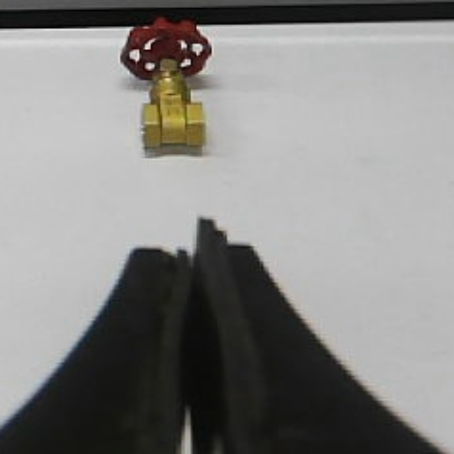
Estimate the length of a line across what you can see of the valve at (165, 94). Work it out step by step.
Actual size ≈ 7.1 cm
Edges: (165, 20), (165, 145)
Size in pixels = 145 − 20 = 125 px
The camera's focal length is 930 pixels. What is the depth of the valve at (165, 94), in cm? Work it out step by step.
Distance = focal length × actual size ÷ size in pixels = 930 × 7.1 ÷ 125 = 52.8 cm
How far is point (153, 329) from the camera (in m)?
0.099
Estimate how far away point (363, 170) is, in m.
0.508
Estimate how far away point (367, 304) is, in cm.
43.7
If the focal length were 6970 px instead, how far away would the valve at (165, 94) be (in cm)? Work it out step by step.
Distance = focal length × actual size ÷ size in pixels = 6970 × 7.1 ÷ 125 = 395.9 cm
